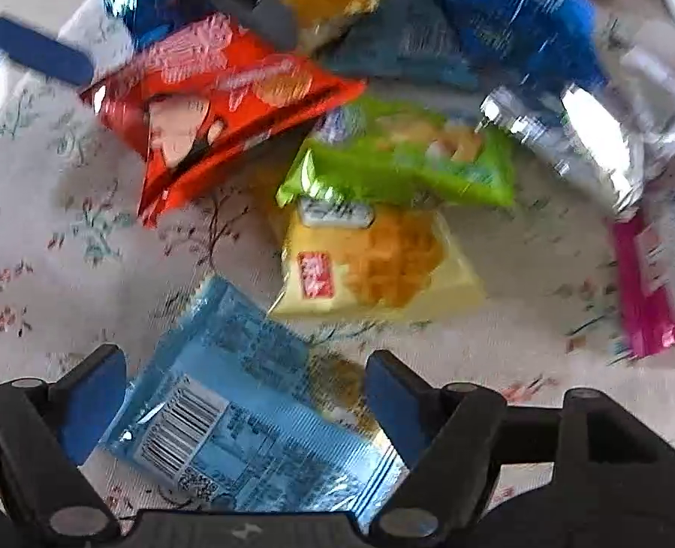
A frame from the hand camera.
Operator: Say the depth of point (118, 498).
Robot: ~16.1cm
Operator: Checking: how far is point (293, 314) from my camera right now?
Robot: ~18.3cm
Operator: Could you work out the distance between point (528, 158) and point (293, 314)?
Robot: ~11.6cm
